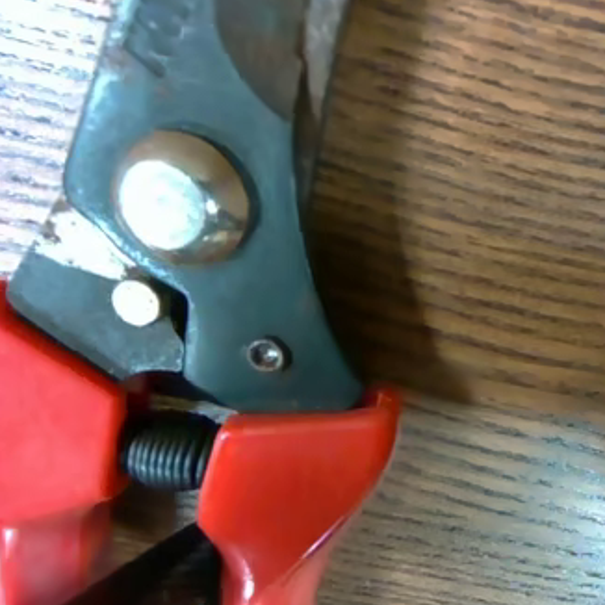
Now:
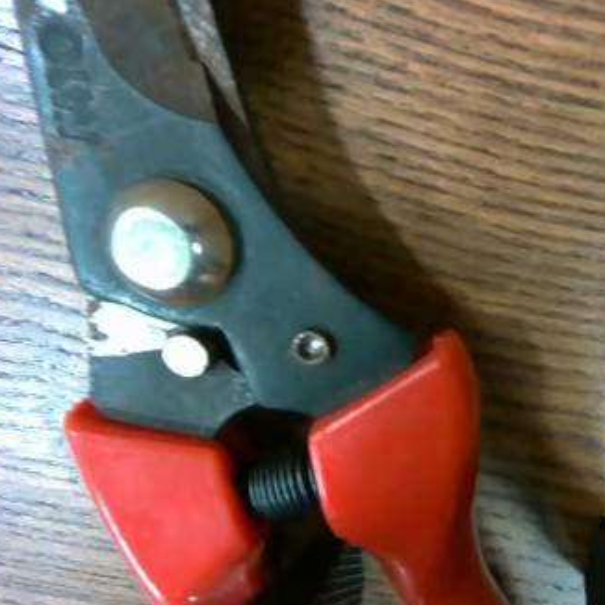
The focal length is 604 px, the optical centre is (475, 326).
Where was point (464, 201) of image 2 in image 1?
[474, 138]
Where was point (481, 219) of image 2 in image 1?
[492, 159]
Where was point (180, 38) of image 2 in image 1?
moved
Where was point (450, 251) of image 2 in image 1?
[459, 194]
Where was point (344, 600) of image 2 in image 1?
on the gripper
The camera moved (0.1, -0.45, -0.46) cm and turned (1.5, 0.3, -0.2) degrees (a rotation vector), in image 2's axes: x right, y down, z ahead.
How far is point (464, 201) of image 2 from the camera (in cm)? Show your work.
Match in image 1: (474, 138)
Lens distortion: small
Corrected for the turn = (474, 138) rotated by (-1.5, -0.3, 0.2) degrees = (471, 155)
Parallax in y = 155 - 201 = -46 px
Pixels from centre = 155 - 326 = -171 px
Depth = (focal length * move down - pixels from centre * move ahead) / parallax = (604 * (-0.45) - (-171) * (-0.46)) / (-46) = (-271.8 - 78.66) / (-46) = -350.46 / (-46) = 7.6 cm
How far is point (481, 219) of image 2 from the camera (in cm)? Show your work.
Match in image 1: (492, 159)
Lens distortion: small
Corrected for the turn = (492, 159) rotated by (-1.5, -0.3, 0.2) degrees = (489, 176)
Parallax in y = 176 - 219 = -43 px
Pixels from centre = 176 - 326 = -150 px
Depth = (focal length * move down - pixels from centre * move ahead) / parallax = (604 * (-0.45) - (-150) * (-0.46)) / (-43) = (-271.8 - 69) / (-43) = -340.8 / (-43) = 7.9 cm
